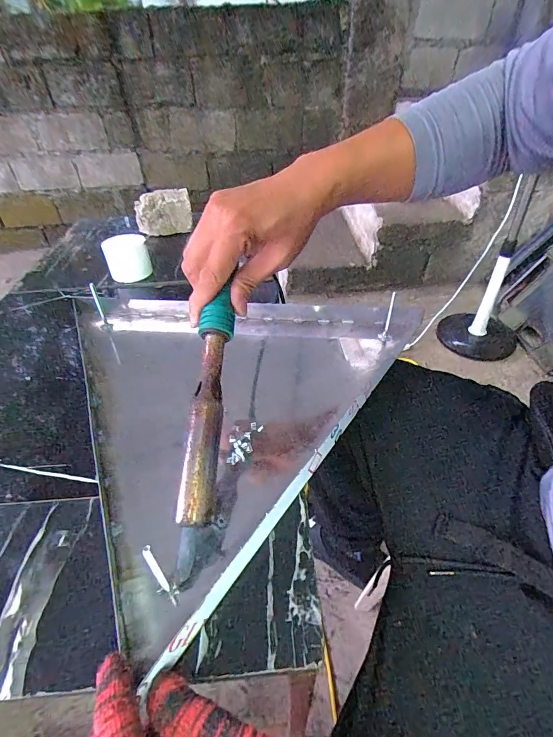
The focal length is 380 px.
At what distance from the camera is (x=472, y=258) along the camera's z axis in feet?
5.608

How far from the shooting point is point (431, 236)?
162.6cm

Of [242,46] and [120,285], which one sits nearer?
[120,285]

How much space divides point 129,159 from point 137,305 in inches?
87.97

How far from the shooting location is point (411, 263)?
169.3 centimetres

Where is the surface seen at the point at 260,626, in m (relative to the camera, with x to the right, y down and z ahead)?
(-0.010, 0.167, 0.245)

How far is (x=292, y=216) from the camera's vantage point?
0.310 metres

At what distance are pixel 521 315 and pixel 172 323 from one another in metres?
1.444

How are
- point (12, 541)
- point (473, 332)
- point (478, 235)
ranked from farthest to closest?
1. point (478, 235)
2. point (473, 332)
3. point (12, 541)

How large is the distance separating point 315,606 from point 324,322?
13.24 inches

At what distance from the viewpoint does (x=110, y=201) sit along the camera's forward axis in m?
2.456

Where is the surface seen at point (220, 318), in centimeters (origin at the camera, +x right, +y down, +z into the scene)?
(-4.7, -4.1, 31.6)

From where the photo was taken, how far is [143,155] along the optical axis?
2305mm

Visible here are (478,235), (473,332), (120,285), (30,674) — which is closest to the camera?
(30,674)

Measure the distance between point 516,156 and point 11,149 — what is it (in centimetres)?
275.4

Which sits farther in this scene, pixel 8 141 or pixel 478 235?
pixel 8 141

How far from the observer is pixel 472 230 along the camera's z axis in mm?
1651

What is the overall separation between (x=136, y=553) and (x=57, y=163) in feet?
8.796

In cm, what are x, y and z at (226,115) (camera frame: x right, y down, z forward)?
(-31.4, -158.5, 236.4)

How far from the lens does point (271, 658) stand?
9.12 inches

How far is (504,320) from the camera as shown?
1487 mm

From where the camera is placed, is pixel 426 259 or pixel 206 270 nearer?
pixel 206 270

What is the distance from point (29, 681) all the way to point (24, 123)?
9.045 feet
